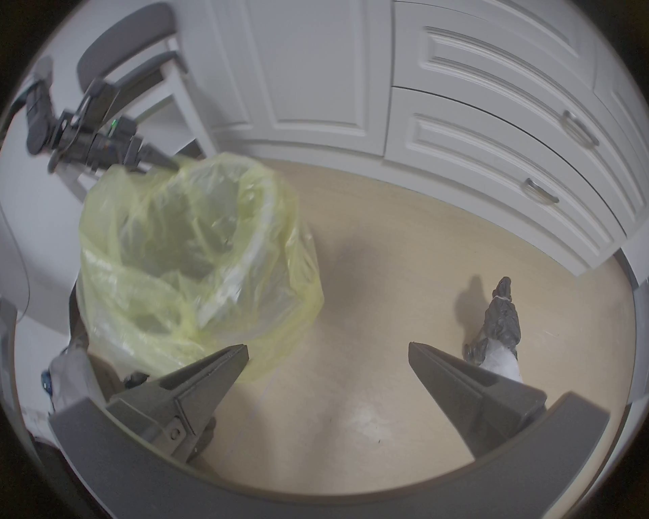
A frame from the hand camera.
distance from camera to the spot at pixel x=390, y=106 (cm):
28
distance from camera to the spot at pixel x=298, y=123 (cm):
42
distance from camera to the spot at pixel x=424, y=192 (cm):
43
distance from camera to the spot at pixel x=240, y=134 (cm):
54
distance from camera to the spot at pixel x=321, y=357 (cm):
28
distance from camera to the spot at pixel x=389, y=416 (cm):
21
